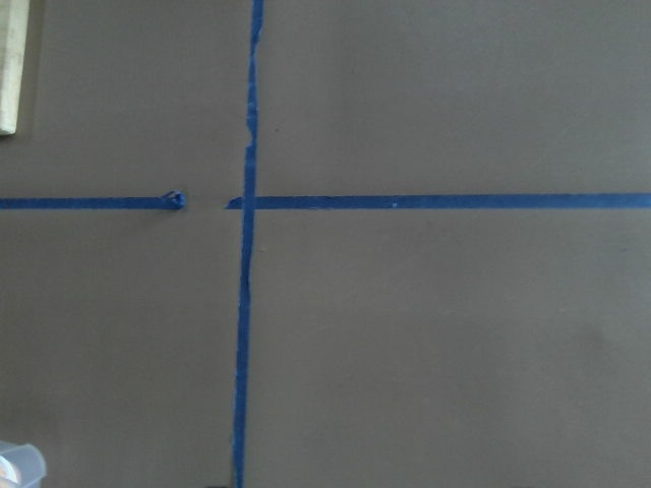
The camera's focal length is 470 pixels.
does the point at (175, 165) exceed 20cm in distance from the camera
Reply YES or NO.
YES.
